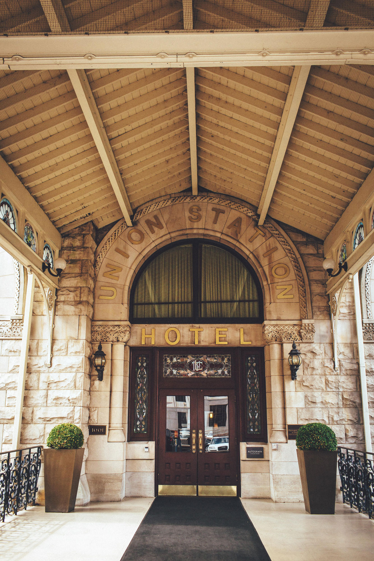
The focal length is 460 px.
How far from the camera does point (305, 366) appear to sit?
8.94m

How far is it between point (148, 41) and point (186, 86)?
2.89 metres

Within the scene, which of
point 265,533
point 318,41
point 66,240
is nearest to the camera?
point 318,41

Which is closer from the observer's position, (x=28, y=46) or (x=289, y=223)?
(x=28, y=46)

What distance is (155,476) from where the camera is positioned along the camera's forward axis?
8.98 metres

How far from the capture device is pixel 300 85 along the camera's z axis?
6000mm

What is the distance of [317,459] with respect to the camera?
7254mm

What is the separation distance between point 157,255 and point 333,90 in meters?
5.24

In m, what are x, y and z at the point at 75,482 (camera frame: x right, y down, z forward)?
(-1.82, 3.30, 7.50)

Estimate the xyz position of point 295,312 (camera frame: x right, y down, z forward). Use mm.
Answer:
(2183, 642, 9258)

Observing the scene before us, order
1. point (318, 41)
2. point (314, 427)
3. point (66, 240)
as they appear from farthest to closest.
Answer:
point (66, 240) > point (314, 427) > point (318, 41)

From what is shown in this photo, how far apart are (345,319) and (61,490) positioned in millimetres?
6015

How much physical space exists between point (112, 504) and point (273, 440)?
3.15 metres

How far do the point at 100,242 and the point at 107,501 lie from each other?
200 inches

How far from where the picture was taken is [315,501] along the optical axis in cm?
723

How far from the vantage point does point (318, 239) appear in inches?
381

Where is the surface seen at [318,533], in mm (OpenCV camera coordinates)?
(1758, 3386, 6148)

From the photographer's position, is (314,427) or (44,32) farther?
(314,427)

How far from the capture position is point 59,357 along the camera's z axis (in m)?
8.73

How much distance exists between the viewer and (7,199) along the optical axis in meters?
7.02

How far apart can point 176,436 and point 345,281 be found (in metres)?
4.50

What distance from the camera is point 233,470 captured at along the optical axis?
9.07m
